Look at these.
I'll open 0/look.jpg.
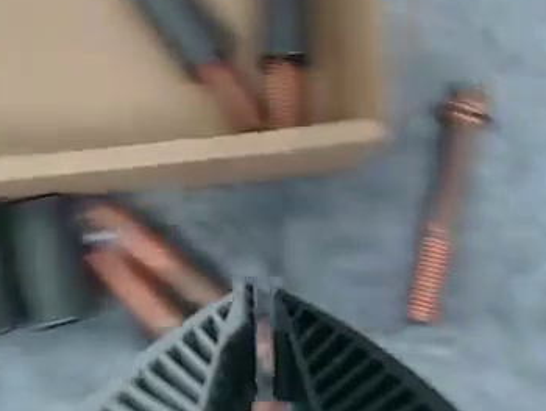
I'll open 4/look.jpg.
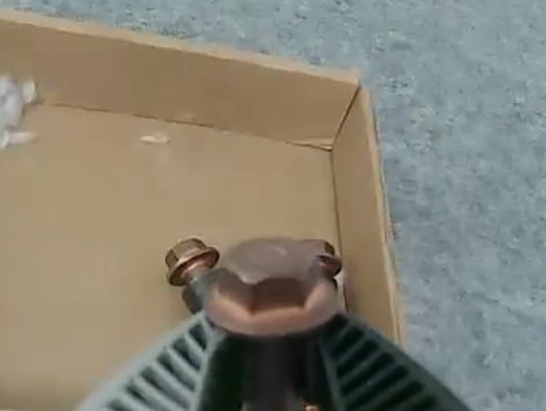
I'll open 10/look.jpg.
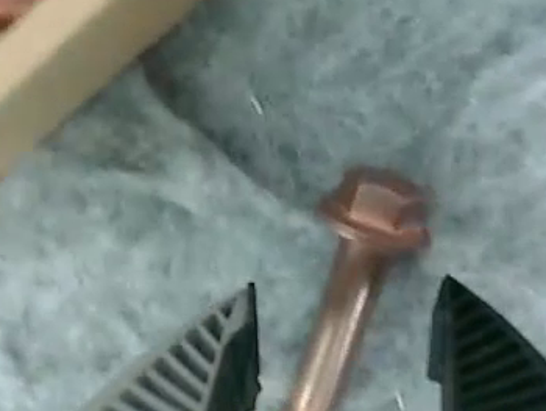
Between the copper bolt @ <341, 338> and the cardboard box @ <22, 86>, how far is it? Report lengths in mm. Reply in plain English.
They're about 68 mm apart.
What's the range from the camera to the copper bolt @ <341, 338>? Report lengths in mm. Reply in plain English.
130 mm, roughly.
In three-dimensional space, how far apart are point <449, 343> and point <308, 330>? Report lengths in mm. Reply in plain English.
37 mm
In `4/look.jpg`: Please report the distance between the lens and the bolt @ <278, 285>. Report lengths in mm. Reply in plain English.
It's about 113 mm away.
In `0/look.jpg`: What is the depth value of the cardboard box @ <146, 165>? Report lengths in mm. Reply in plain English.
Maybe 173 mm.
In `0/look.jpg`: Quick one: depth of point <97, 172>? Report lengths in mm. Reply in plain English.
Looks like 175 mm.
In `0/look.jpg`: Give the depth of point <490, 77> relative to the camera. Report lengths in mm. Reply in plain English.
Roughly 228 mm from the viewpoint.
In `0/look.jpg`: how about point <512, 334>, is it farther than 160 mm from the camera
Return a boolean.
true
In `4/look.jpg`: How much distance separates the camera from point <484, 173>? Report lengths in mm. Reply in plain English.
Close to 338 mm.
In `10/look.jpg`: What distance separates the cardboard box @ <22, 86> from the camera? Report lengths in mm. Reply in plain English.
102 mm, roughly.
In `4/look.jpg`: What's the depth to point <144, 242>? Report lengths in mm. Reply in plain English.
It's about 272 mm away.
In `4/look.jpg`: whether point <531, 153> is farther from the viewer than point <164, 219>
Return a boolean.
true
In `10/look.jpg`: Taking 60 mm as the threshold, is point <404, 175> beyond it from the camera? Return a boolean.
true
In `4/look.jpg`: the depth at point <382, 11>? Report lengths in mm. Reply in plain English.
I'd estimate 400 mm.
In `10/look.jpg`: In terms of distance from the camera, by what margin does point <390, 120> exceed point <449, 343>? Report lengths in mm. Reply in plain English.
I'd say 21 mm.
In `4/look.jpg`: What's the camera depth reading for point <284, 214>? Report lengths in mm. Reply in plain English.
About 295 mm.
